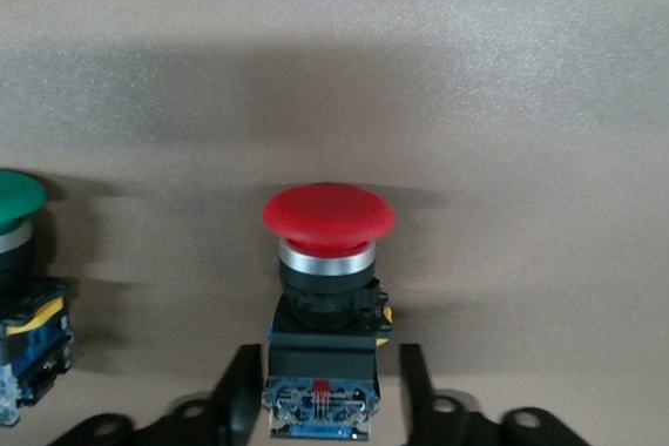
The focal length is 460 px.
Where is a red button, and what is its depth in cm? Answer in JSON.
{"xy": [326, 220], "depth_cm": 12.9}
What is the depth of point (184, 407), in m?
0.115
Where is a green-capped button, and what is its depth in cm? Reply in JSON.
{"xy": [11, 194], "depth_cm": 14.0}
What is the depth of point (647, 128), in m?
0.145
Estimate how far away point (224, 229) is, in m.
0.159
